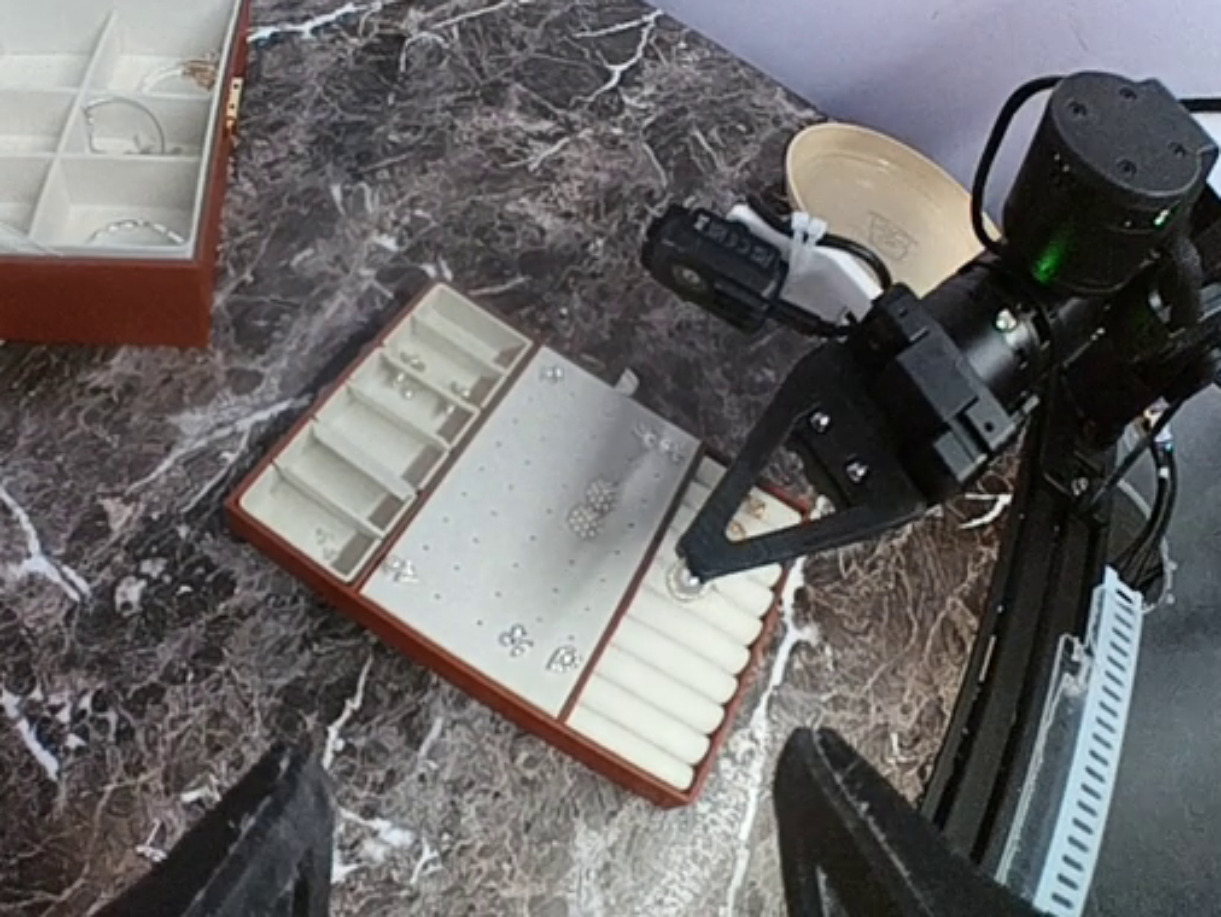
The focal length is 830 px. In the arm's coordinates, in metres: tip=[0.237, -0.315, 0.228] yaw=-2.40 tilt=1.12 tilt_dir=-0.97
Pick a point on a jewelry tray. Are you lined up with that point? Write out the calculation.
Jewelry tray: at (474, 495)
Where the gripper would land if lowered vertically: (383, 862)
Error right in the picture ≈ 0.024 m
Error up in the picture ≈ 0.145 m
Picture right, in the arm's axes = (cos(yaw), sin(yaw)) = (cos(-2.40), sin(-2.40)) = (-0.737, -0.675)
Picture up, in the arm's axes = (-sin(yaw), cos(yaw)) = (0.675, -0.737)
Move = error right × picture right + error up × picture up = 0.024 × (-0.737, -0.675) + 0.145 × (0.675, -0.737) = (0.080, -0.123) m
New position = tip + move = (0.237, -0.315) + (0.080, -0.123) = (0.317, -0.438) m
Length of the move = √(0.080² + (-0.123)²) = 0.147 m
Lined up (within 0.02 m)? 0.147 ≥ 0.02, so no
